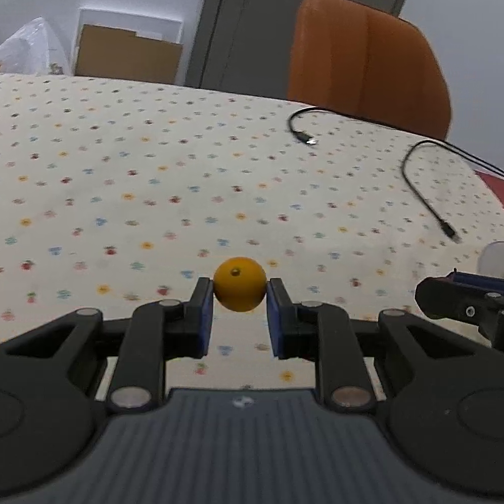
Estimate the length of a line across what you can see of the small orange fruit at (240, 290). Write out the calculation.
True span ≈ 2.4 cm
Edges: (240, 257), (240, 311)
Span in pixels = 311 - 257 = 54 px
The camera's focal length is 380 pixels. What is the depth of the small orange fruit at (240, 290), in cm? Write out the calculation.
Distance from the camera = focal length · true span / span in pixels = 380 · 2.4 / 54 = 16.9 cm
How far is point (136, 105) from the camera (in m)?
0.395
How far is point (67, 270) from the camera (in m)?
0.216
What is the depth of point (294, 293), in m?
0.251
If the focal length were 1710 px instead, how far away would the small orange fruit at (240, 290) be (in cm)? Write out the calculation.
Distance from the camera = focal length · true span / span in pixels = 1710 · 2.4 / 54 = 76.0 cm
